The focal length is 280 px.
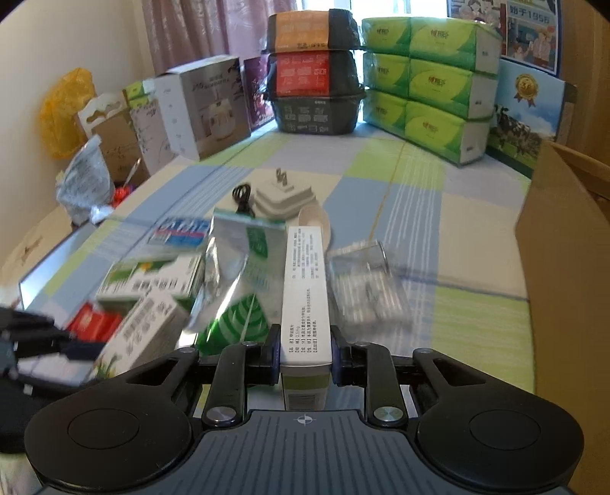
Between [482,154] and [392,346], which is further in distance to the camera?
[482,154]

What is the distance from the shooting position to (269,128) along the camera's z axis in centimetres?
59.3

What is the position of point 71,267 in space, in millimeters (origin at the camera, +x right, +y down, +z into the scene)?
(-337, 6, 316)

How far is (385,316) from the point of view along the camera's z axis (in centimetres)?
23.2

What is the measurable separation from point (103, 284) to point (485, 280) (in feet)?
1.276

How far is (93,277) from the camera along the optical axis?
29.7 centimetres

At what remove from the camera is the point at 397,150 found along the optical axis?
46.1 centimetres

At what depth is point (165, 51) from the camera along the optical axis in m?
1.311

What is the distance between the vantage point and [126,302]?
23.3 cm

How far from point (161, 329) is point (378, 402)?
17.1cm

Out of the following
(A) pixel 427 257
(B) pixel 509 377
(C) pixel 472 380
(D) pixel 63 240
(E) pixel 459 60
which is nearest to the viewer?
(C) pixel 472 380

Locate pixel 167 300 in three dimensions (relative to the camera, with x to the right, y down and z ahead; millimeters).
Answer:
(-99, 28, 192)

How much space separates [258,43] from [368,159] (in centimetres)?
129.7

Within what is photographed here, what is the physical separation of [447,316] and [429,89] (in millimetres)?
382

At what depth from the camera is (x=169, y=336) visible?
190 mm

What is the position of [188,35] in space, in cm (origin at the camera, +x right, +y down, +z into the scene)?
(-68.4, -135.8, 119.3)

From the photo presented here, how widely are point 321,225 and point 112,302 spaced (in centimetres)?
23.1

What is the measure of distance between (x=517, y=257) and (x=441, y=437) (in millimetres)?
309

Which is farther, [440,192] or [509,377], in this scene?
[440,192]

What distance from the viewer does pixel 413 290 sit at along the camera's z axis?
248 millimetres

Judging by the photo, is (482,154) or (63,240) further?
(63,240)

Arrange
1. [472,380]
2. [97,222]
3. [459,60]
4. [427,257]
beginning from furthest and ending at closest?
[97,222] → [459,60] → [427,257] → [472,380]

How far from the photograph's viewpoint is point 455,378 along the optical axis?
0.072 meters
